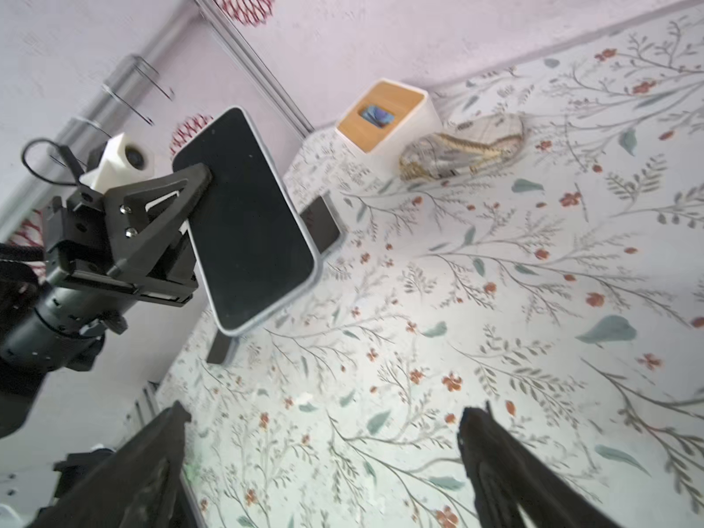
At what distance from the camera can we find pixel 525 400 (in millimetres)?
253

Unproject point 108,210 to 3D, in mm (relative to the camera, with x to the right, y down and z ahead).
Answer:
(-166, -34, 184)

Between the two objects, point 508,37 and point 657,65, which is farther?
point 508,37

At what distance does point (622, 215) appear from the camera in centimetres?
28.0

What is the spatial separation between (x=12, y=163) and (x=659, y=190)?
87.7cm

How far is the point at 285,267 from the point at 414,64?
560 mm

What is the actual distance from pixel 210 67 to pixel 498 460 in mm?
849

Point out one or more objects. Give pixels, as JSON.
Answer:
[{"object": "pale grey-blue phone case", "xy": [257, 325]}]

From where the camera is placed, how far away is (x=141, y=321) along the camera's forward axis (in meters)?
0.632

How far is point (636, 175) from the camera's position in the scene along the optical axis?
289 millimetres

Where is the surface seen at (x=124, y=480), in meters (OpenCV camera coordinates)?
(-0.051, 0.045, 0.062)

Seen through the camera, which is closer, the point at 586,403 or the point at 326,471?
the point at 586,403

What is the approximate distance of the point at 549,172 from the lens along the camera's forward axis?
13.36 inches

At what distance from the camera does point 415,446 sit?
278 millimetres

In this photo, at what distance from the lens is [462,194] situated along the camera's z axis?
15.49 inches

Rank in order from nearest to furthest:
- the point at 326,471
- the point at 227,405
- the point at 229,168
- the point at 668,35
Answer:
the point at 229,168 → the point at 326,471 → the point at 668,35 → the point at 227,405

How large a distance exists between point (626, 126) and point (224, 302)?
404mm

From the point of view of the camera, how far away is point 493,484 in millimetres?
82
